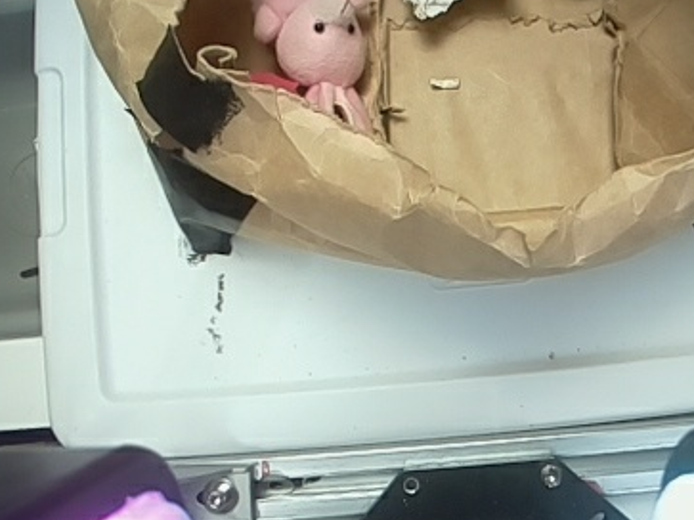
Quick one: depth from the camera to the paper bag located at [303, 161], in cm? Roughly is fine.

18 cm

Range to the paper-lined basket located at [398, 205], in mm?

168 mm

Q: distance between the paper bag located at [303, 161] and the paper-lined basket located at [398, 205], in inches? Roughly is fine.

1 in

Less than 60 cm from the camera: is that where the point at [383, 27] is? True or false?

True

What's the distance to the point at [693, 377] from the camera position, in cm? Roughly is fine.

27 cm

